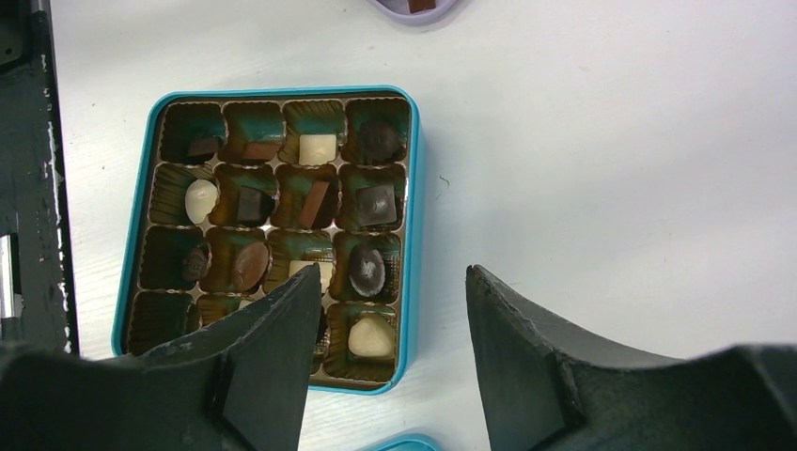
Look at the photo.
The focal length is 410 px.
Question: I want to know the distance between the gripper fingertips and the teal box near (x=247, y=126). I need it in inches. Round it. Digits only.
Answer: 8

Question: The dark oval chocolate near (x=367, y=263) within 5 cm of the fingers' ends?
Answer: no

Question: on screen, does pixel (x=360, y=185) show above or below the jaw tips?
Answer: above

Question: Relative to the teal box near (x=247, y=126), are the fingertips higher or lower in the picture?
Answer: lower

